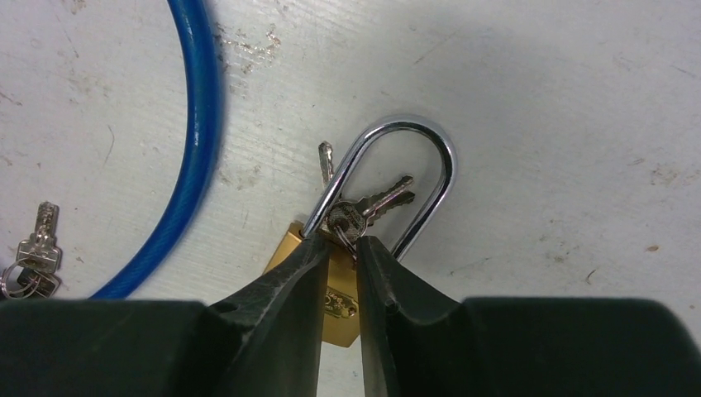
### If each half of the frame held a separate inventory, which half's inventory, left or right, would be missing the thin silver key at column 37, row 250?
Right.

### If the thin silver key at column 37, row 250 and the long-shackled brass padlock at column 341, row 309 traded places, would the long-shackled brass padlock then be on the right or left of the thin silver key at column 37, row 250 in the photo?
Left.

